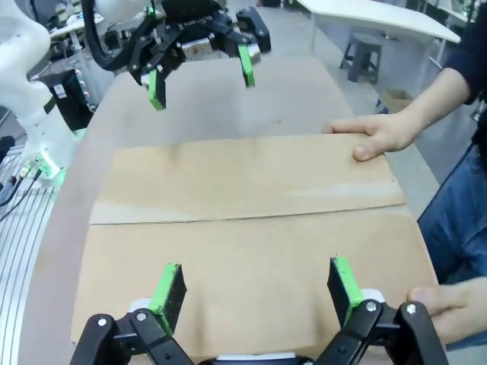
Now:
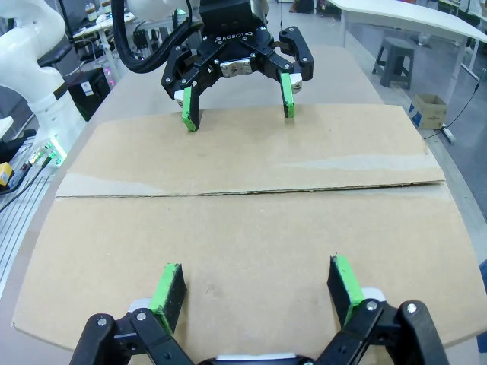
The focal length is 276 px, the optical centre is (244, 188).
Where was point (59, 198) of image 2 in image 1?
[94, 225]
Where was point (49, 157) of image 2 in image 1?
[39, 170]
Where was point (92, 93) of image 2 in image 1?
[65, 95]
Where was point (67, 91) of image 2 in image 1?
[55, 105]
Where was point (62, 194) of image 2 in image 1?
[96, 221]
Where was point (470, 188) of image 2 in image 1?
[437, 178]
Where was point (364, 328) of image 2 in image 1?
on the gripper
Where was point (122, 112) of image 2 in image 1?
[114, 127]
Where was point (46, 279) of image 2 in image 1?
[100, 298]
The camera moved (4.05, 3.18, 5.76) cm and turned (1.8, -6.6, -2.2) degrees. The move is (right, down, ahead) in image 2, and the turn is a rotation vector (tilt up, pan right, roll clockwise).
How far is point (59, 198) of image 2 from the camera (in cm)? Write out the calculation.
Match in image 1: (94, 225)
Lens distortion: too large to triangulate
Depth ≈ 21.3 cm
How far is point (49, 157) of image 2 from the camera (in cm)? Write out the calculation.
Match in image 1: (39, 170)
Lens distortion: too large to triangulate
Depth ≈ 59.2 cm
